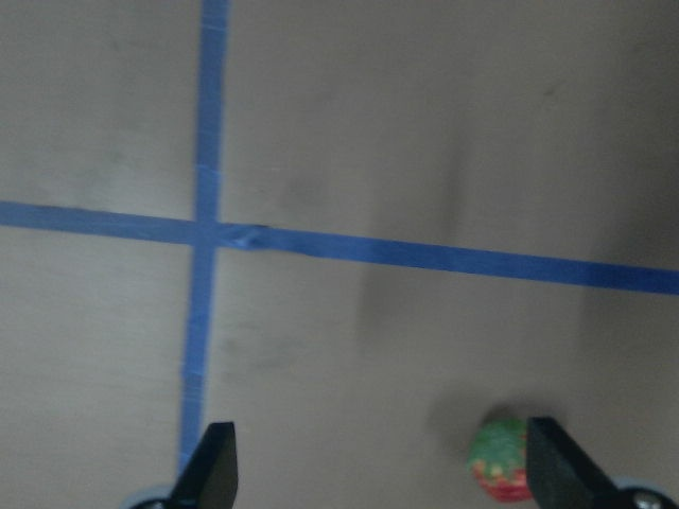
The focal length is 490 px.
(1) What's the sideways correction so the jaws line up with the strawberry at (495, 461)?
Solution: The side-to-side move that centers the gripper on the strawberry at (495, 461) is 4.9 cm to the right.
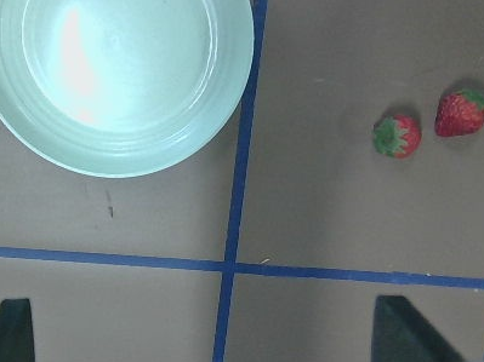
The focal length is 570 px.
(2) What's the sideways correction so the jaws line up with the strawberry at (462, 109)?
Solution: The side-to-side move that centers the gripper on the strawberry at (462, 109) is 19.4 cm to the right.
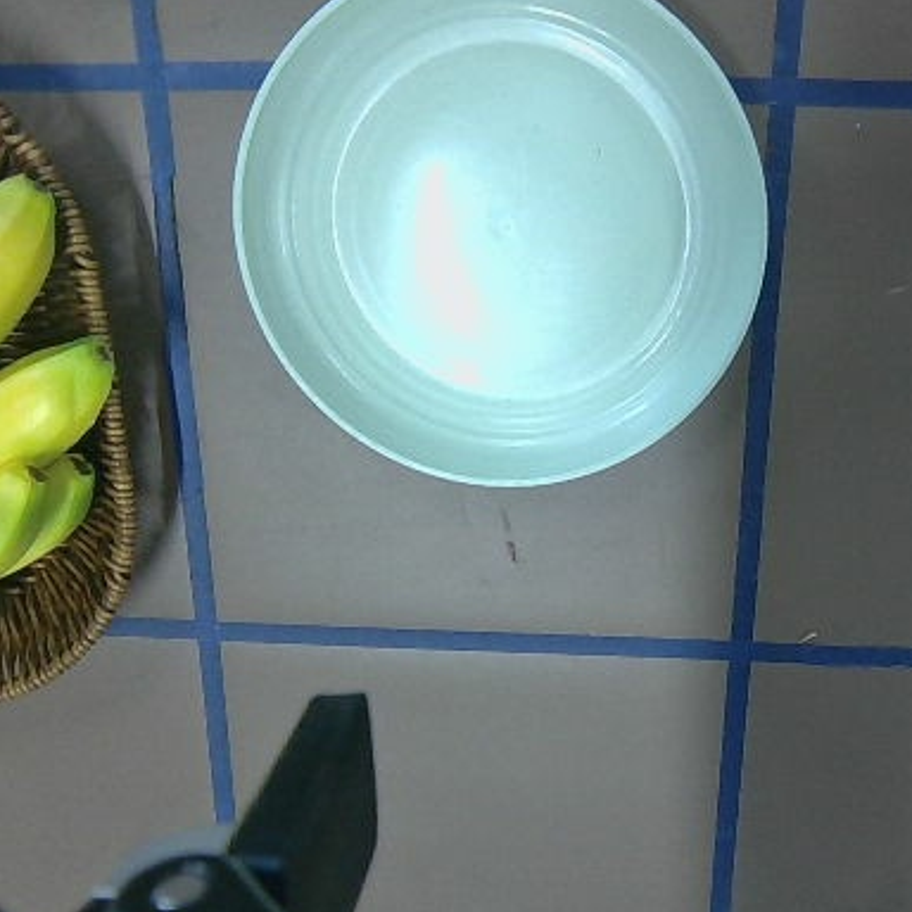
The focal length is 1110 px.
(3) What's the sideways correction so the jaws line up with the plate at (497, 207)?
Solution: The side-to-side move that centers the gripper on the plate at (497, 207) is 6.6 cm to the left.
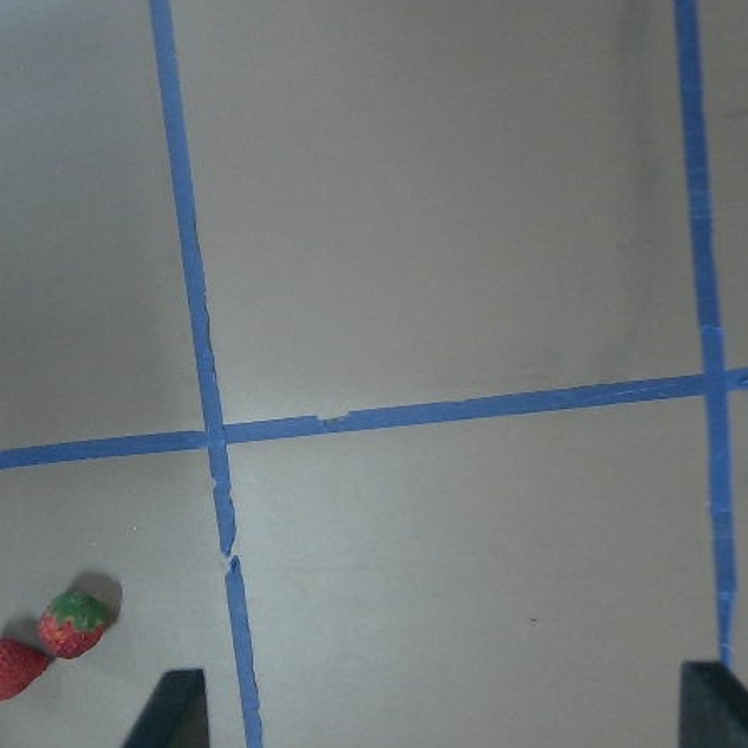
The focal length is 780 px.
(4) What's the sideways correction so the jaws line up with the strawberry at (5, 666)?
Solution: The side-to-side move that centers the gripper on the strawberry at (5, 666) is 20.8 cm to the left.
